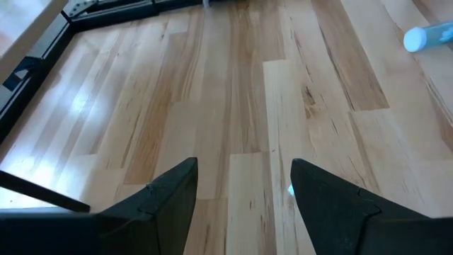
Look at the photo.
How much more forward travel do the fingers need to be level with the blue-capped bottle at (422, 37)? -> 187 mm.
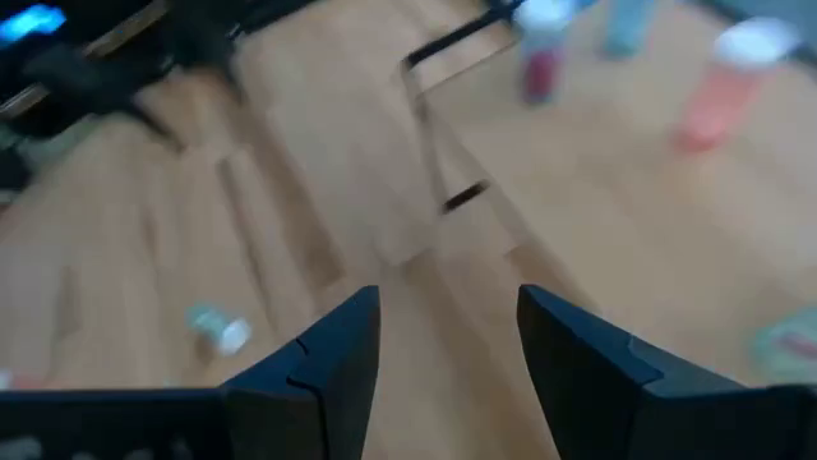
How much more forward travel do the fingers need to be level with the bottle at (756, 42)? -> 106 mm.
